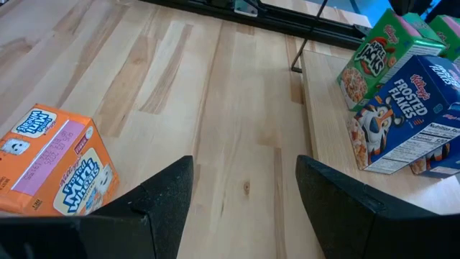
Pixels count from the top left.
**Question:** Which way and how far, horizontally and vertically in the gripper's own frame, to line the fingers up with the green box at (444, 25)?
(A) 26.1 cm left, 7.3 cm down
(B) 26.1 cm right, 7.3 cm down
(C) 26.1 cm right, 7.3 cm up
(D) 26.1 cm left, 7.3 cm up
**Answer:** (C) 26.1 cm right, 7.3 cm up

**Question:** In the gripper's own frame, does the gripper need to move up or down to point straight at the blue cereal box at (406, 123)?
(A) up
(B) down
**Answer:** (B) down

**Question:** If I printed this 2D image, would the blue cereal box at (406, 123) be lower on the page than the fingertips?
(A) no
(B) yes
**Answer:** (A) no

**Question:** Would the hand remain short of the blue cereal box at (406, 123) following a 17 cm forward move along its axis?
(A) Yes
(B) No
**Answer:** (B) No

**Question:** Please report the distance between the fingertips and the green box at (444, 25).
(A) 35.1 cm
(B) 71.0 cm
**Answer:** (A) 35.1 cm

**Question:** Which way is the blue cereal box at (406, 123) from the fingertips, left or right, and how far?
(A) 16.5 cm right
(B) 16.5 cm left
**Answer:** (A) 16.5 cm right

